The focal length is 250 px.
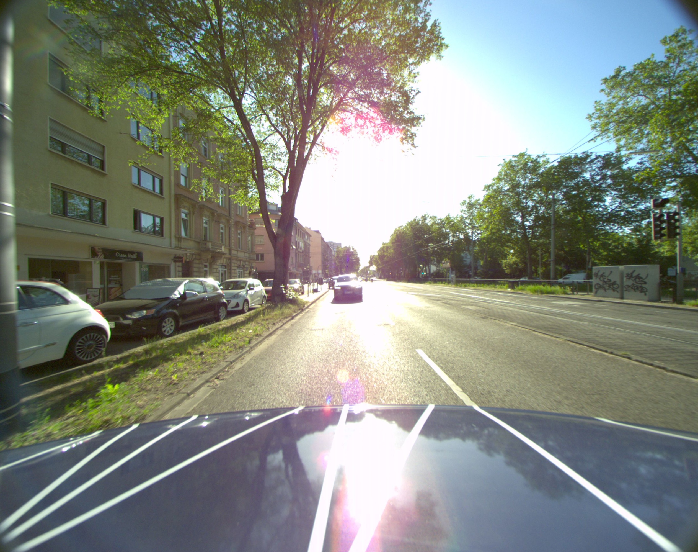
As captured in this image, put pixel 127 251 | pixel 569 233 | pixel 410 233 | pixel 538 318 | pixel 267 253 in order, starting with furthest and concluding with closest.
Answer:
pixel 410 233 → pixel 267 253 → pixel 569 233 → pixel 127 251 → pixel 538 318

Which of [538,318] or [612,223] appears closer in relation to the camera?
[538,318]

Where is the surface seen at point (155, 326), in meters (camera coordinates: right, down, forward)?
(-4.54, 1.19, 5.82)

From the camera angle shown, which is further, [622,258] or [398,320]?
[622,258]

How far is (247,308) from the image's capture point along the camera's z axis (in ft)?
35.8

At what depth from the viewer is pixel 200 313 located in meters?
7.49

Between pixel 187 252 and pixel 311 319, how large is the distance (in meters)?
12.4

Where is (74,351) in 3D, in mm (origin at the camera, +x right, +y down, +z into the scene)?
(-4594, 1256, 4147)

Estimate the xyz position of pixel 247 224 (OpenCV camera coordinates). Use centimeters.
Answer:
(-1203, -605, 2959)

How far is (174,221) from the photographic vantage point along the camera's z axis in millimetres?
17807

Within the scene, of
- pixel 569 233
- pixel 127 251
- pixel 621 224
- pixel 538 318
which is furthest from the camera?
pixel 569 233

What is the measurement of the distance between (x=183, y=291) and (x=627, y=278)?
18.9 meters

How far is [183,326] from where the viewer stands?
691cm

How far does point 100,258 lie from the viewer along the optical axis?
12.5m

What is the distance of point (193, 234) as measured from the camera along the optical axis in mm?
19850

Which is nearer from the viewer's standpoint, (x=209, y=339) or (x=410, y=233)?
(x=209, y=339)

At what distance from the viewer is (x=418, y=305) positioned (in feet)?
39.4

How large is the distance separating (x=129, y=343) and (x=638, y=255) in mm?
32480

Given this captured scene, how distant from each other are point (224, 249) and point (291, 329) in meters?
18.3

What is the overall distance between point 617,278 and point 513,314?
29.0ft

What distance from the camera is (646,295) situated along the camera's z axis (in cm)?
1161

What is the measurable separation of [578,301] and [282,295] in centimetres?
1472

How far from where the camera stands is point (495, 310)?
32.8 feet
